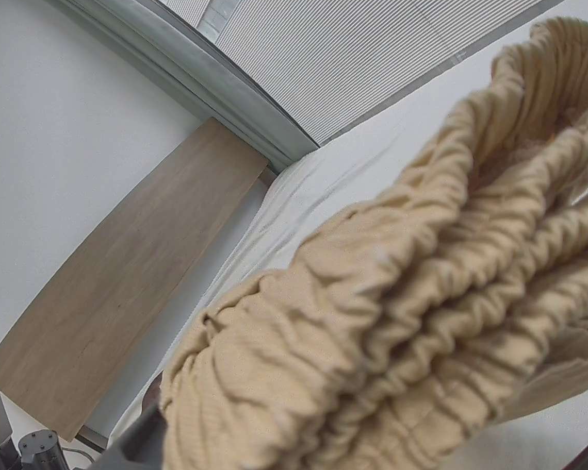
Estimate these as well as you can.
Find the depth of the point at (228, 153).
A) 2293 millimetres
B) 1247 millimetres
B
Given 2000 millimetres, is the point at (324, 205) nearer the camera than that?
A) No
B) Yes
B
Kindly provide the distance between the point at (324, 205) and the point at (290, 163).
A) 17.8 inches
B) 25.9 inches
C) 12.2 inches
B
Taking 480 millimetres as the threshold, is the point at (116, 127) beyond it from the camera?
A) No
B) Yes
B
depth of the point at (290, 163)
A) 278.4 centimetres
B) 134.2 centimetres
B
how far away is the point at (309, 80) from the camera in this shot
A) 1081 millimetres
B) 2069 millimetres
A
